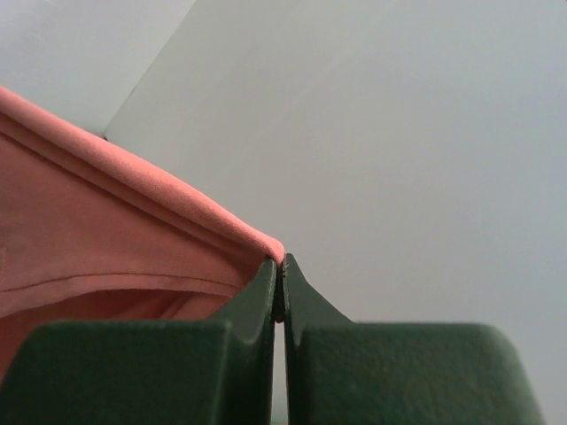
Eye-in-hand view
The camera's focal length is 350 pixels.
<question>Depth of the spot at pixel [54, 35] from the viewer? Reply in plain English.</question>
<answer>The spot at pixel [54, 35] sits 741mm from the camera.</answer>
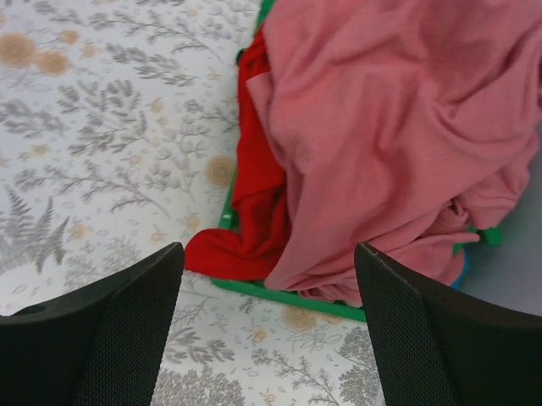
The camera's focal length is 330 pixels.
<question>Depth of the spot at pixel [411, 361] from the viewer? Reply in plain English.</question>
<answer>The spot at pixel [411, 361] sits 88mm from the camera.</answer>
